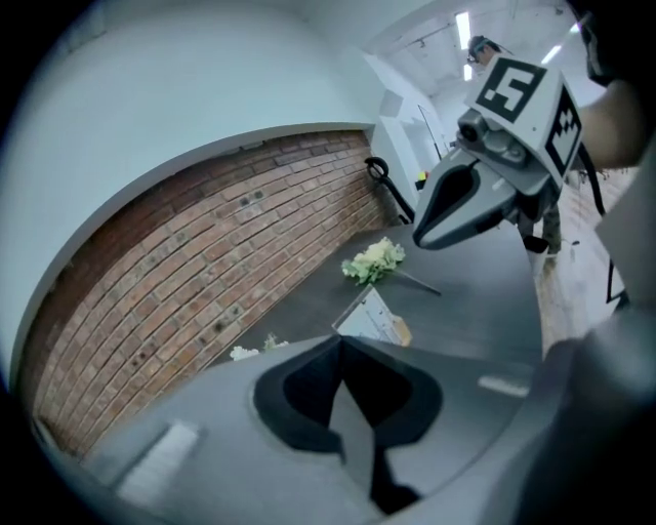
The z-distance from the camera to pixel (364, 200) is 1.05 m.
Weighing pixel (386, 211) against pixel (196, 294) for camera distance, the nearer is pixel (196, 294).
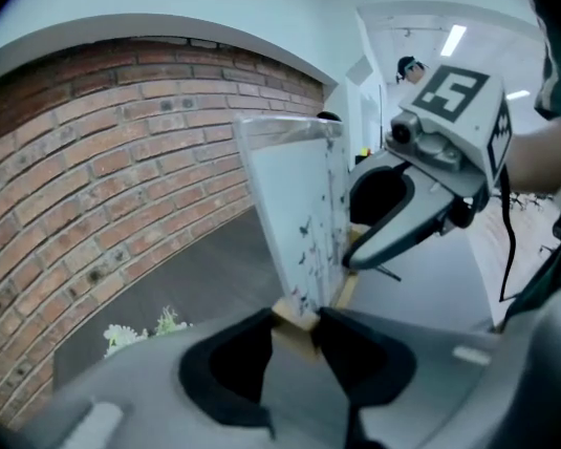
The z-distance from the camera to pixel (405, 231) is 0.09 m.
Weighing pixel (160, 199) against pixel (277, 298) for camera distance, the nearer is pixel (277, 298).
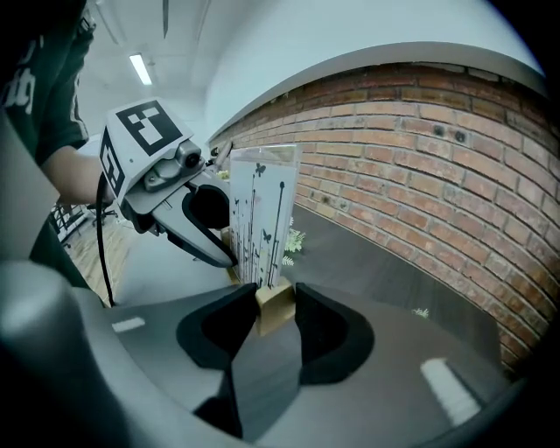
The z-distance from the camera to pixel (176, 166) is 0.11 m.
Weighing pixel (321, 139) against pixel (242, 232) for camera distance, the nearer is pixel (242, 232).
